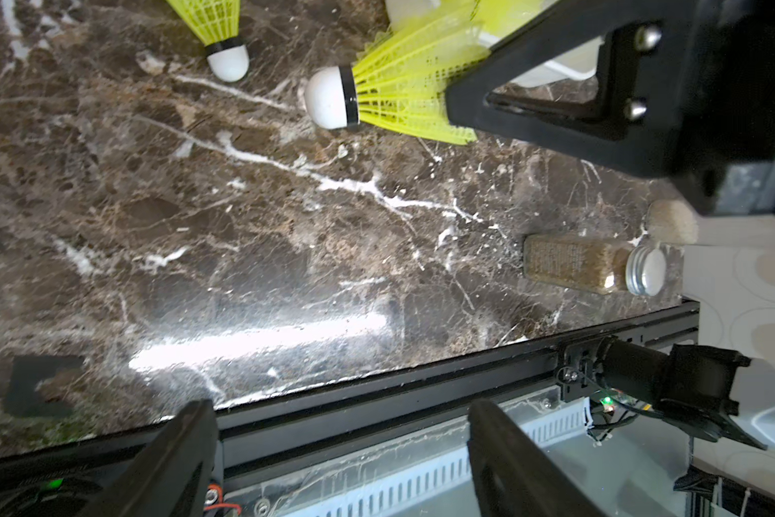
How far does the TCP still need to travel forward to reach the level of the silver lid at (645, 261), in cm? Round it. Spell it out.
Nineteen centimetres
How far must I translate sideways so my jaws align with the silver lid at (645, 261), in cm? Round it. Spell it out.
Right: twenty-seven centimetres
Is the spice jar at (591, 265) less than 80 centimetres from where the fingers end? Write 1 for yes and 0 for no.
1
